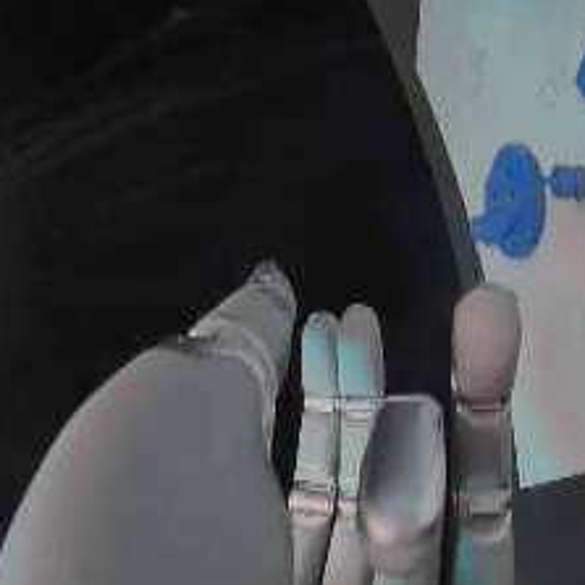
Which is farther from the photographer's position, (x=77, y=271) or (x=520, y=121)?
(x=77, y=271)

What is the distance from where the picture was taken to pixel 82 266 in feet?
2.974

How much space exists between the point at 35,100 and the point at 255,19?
1.072 metres

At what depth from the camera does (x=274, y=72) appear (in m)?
0.948

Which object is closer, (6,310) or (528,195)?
(528,195)

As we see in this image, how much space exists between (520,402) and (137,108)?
120.2 cm

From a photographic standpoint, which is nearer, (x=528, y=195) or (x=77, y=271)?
(x=528, y=195)

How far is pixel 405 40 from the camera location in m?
0.406

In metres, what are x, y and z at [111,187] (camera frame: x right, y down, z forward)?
(-0.524, -0.275, 0.976)

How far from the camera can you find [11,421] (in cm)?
81.4

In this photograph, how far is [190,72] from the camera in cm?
105.1

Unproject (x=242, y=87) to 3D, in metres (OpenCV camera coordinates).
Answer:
(-0.126, -0.464, 0.957)

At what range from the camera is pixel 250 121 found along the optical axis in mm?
902

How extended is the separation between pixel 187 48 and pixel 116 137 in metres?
0.336

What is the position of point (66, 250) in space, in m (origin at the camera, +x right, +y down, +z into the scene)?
(-0.673, -0.136, 0.952)

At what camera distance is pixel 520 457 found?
21.2 centimetres

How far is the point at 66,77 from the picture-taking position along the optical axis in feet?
4.208

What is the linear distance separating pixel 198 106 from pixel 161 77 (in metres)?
0.238

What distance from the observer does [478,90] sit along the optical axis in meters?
0.245

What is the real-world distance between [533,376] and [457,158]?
17.2cm

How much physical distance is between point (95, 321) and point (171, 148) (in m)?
0.436
